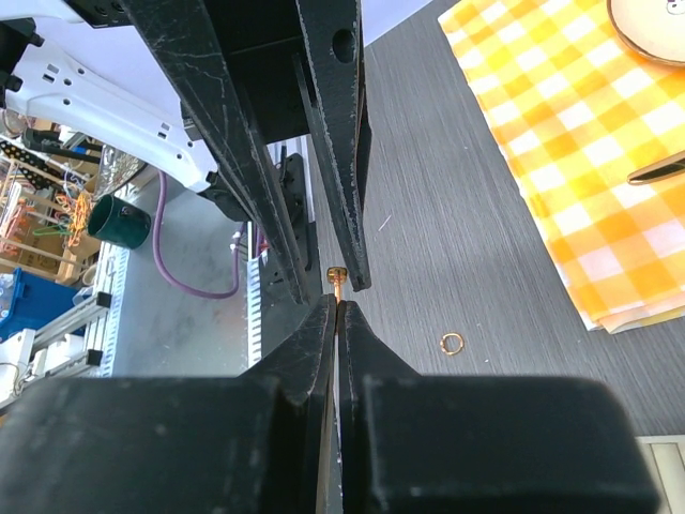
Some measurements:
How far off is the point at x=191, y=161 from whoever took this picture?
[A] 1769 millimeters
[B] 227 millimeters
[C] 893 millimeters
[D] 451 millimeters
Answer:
[D]
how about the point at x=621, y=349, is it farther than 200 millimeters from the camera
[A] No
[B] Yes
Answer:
[B]
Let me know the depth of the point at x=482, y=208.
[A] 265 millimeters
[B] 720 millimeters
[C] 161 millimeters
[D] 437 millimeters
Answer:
[D]
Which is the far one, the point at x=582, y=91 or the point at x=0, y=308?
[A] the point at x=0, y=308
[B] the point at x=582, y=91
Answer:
[A]
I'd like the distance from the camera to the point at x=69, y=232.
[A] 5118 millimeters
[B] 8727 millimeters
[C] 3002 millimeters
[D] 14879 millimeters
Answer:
[C]
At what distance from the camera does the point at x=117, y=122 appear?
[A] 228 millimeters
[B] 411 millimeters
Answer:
[B]
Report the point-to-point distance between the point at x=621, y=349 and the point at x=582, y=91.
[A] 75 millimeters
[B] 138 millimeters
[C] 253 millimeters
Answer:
[C]
